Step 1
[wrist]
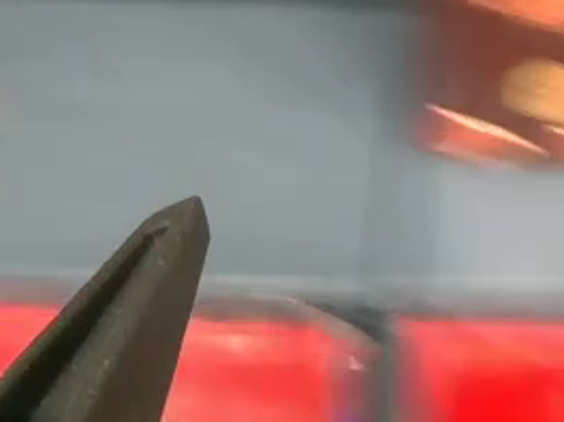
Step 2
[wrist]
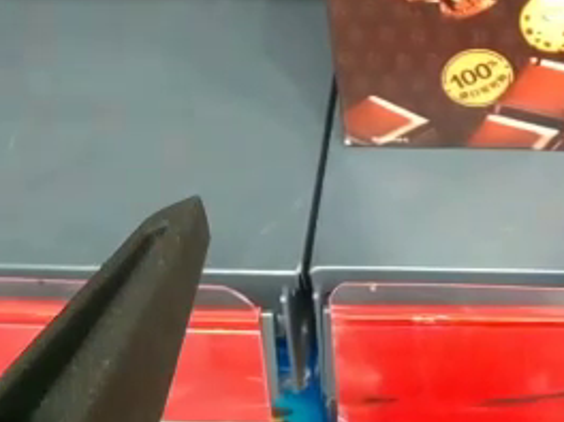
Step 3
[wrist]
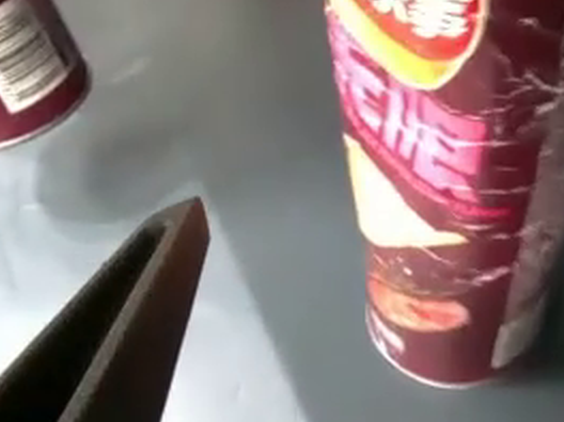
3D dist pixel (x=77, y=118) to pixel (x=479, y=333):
9.4 inches
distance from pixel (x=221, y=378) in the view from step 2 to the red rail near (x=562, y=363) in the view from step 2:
3.5 inches
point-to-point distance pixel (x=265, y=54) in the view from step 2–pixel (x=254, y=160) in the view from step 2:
2.0 inches
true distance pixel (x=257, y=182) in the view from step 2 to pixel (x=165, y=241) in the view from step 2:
3.9 inches
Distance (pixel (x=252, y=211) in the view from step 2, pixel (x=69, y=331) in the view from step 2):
4.4 inches
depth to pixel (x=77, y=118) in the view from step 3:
14.4 inches
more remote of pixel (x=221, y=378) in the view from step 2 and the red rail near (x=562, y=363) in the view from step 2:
pixel (x=221, y=378) in the view from step 2
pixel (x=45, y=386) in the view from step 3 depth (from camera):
3.5 inches
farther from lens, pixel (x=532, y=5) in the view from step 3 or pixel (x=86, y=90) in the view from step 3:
pixel (x=86, y=90) in the view from step 3
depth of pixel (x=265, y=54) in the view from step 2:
9.8 inches
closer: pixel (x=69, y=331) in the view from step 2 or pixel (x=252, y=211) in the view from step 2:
pixel (x=69, y=331) in the view from step 2
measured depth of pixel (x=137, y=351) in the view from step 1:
3.8 inches
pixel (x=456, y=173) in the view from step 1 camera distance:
7.8 inches
